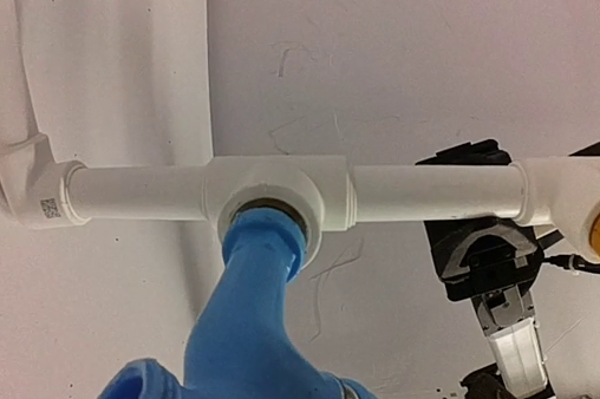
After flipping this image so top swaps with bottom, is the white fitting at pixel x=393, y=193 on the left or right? Right
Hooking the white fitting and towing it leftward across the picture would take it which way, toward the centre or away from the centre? Toward the centre
